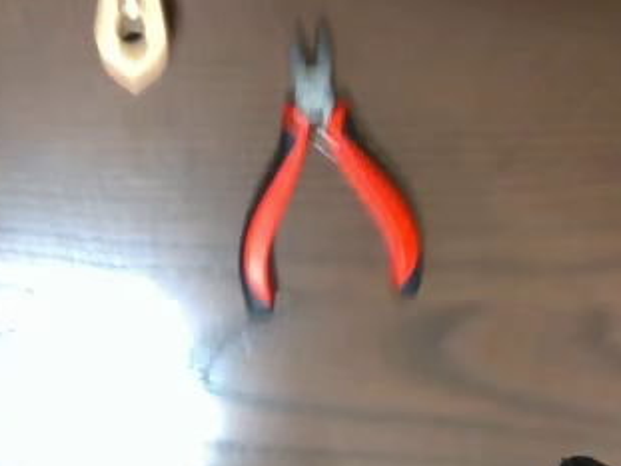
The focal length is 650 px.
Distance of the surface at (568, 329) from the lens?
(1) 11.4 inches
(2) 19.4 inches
1
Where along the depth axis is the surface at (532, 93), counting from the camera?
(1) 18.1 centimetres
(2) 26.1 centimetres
2
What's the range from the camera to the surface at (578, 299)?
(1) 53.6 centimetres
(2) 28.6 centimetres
2
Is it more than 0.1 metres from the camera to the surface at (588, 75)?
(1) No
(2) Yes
2
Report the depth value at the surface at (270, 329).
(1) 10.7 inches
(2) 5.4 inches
1
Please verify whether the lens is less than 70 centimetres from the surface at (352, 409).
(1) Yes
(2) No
1
